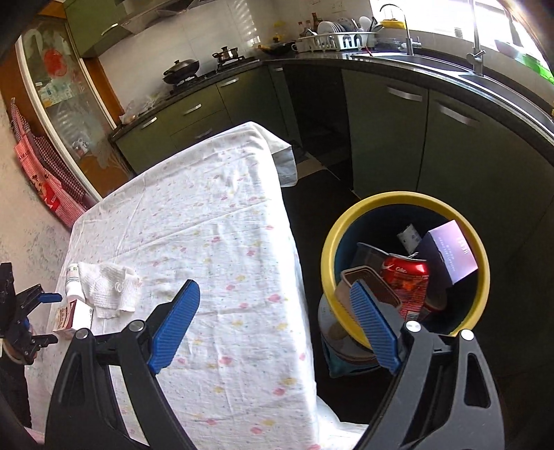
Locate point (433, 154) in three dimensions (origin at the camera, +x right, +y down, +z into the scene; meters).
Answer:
(0.455, -0.205, 0.455)

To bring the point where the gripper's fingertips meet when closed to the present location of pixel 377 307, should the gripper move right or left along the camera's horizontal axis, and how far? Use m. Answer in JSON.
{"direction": "right", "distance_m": 0.046}

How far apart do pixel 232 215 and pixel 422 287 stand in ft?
0.84

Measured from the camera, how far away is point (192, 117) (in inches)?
51.62

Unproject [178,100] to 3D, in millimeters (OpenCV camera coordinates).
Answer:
(-674, -886, 1196)

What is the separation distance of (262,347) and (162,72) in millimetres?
2114

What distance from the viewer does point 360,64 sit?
51.0cm

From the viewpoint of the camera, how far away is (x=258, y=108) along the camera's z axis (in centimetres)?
143.0

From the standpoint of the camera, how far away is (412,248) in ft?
0.93

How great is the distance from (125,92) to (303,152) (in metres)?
1.73

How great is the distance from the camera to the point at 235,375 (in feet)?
0.48

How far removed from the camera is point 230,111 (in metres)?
1.38

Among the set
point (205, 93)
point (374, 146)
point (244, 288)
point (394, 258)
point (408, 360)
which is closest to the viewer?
point (408, 360)

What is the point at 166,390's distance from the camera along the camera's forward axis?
0.470ft

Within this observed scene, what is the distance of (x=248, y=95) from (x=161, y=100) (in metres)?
0.74

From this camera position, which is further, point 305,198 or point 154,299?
point 305,198

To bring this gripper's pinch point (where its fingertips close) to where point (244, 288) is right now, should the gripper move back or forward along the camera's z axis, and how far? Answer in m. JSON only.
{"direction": "forward", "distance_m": 0.073}

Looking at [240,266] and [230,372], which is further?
[240,266]

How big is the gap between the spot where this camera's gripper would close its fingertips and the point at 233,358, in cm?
9.2

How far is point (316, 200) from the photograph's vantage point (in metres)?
1.23

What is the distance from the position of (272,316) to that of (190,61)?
1.81m

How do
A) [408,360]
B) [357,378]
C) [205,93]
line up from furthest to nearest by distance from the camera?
1. [205,93]
2. [357,378]
3. [408,360]

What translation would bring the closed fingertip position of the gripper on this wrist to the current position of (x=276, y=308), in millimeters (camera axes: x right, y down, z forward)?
(1, 37, 51)

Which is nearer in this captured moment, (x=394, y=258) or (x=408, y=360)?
(x=408, y=360)

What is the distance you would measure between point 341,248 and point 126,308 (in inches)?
11.67

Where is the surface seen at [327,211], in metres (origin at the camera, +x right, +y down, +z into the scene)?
(0.293, -0.085, 1.144)

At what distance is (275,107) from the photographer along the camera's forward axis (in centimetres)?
146.3
